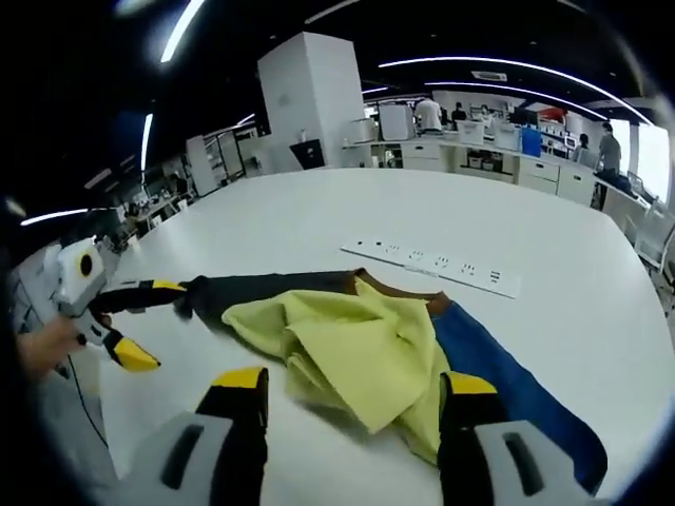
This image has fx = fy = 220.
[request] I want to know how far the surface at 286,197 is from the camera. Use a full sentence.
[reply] Measured from the camera, the surface at 286,197 is 762 millimetres away.
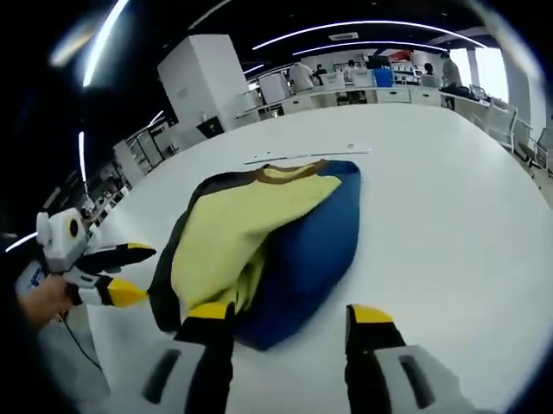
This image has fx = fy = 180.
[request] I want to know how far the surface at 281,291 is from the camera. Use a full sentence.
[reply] Measured from the camera, the surface at 281,291 is 134 millimetres away.
